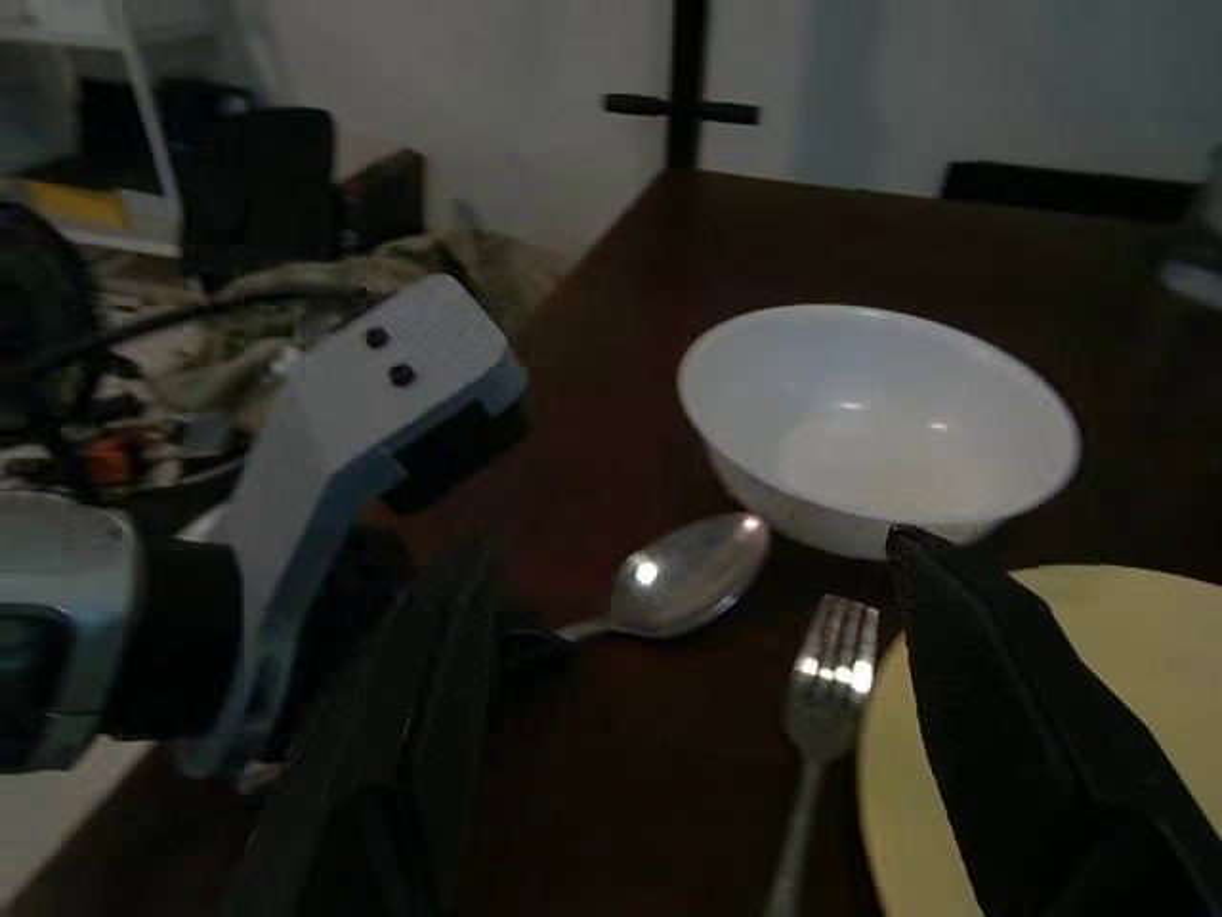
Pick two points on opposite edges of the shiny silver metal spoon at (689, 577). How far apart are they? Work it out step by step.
Real size ≈ 8.1 cm
Opposite edges: (571, 641), (768, 536)
Size in the image = √((768 - 571)² + (641 - 536)²) = 223 px
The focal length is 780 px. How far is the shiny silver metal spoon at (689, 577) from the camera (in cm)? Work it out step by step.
Depth = focal length · real size / size in the image = 780 · 8.1 / 223 = 28.3 cm
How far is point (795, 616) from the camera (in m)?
0.28
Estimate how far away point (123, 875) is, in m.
0.20
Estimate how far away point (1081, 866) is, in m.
0.07
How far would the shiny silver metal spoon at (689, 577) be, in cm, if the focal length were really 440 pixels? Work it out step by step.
Depth = focal length · real size / size in the image = 440 · 8.1 / 223 = 16.0 cm
